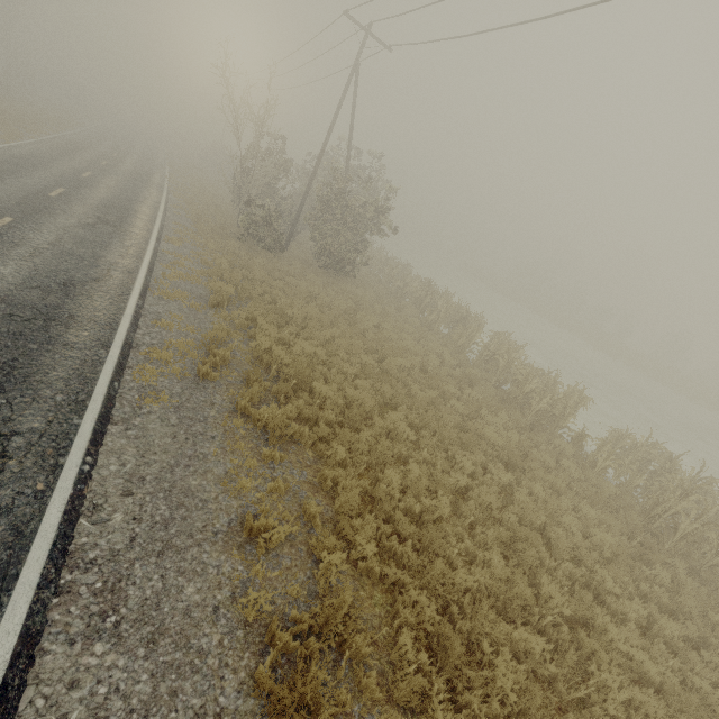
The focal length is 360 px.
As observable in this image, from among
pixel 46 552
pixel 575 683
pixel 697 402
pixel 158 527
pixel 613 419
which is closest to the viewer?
pixel 46 552

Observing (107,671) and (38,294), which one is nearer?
(107,671)

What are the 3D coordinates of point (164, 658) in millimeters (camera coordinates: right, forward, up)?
(-2026, 3736, -3112)

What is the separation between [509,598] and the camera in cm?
579

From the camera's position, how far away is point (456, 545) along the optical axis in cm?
682

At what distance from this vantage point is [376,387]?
35.2ft

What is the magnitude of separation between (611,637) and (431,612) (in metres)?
3.70

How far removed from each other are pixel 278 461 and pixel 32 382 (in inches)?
166

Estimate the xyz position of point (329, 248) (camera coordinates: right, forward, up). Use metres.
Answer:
(-1.61, 19.39, 5.97)

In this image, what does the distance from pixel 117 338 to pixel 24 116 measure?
3156 centimetres

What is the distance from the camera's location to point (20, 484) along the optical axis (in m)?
4.50

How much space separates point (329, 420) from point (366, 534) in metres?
3.07

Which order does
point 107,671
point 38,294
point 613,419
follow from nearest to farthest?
point 107,671 → point 38,294 → point 613,419

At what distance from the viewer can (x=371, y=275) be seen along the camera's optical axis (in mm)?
25484

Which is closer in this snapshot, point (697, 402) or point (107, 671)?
point (107, 671)

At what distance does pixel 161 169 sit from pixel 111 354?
3147cm

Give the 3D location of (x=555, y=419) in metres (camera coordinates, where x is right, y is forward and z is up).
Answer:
(7.46, 13.69, -2.29)

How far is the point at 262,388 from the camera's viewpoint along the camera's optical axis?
7.99m

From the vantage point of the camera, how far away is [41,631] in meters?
3.52

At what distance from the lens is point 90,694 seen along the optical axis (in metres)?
3.32

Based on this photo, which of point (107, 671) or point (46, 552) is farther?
point (46, 552)
